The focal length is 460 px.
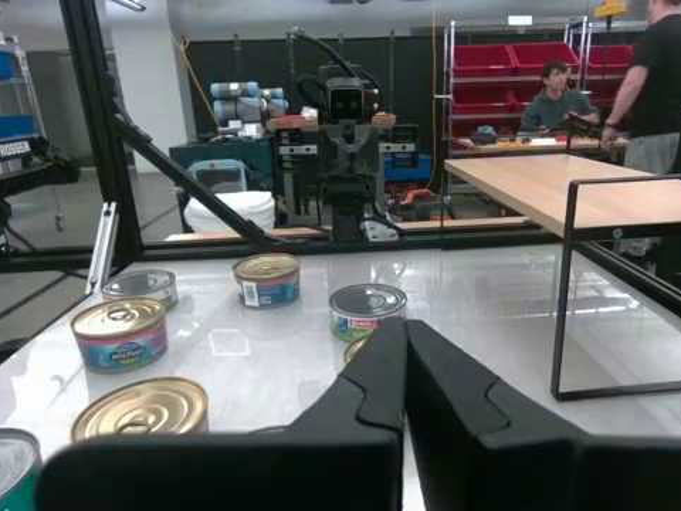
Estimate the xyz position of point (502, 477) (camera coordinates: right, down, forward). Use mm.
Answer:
(18, 25, 49)

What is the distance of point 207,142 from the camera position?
114.51 inches

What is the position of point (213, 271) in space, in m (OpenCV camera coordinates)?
(-0.195, 0.025, 0.720)

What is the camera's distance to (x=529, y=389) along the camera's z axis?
39.0cm

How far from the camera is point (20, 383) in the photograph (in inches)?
17.54

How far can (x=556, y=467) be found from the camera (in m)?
0.04

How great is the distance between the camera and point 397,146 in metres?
0.61

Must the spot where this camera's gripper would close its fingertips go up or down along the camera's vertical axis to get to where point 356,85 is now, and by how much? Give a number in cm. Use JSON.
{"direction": "up", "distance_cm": 23.2}

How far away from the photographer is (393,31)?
15.421 ft

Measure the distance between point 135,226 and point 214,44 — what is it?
471.9 cm

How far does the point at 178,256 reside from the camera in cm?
78.1

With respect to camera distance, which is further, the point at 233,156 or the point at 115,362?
the point at 233,156

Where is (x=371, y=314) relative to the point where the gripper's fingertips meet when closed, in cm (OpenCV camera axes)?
(1.6, 4.2, 36.7)

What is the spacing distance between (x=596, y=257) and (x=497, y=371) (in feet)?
1.21

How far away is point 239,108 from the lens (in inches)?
108.19

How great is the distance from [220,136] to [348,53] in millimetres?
2551

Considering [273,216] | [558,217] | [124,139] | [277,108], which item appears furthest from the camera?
[277,108]

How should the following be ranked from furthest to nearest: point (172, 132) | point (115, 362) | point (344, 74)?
point (172, 132) → point (344, 74) → point (115, 362)

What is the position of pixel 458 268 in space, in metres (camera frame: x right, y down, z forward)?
(0.178, 0.020, 0.678)

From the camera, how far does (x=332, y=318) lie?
1.652 feet

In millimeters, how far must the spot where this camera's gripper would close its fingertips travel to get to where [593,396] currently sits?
343

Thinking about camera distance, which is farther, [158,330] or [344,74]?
[344,74]

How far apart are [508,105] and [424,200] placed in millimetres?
2477

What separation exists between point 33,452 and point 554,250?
2.330 ft

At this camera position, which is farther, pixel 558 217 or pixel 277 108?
pixel 277 108

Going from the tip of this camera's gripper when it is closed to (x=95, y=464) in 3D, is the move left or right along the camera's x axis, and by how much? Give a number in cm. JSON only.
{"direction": "left", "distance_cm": 3.4}

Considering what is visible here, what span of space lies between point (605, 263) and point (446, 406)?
694 mm
